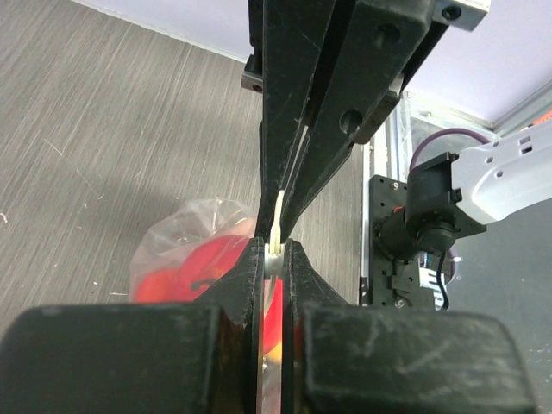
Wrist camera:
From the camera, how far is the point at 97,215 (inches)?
Depth: 14.2 in.

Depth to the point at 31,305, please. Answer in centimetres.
30.9 cm from the camera.

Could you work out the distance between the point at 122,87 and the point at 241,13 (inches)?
Roughly 8.3 in.

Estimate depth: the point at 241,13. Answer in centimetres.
About 50.5 cm.

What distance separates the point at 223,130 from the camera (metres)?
Roughly 0.460 m from the viewpoint.

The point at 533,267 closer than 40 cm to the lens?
No.

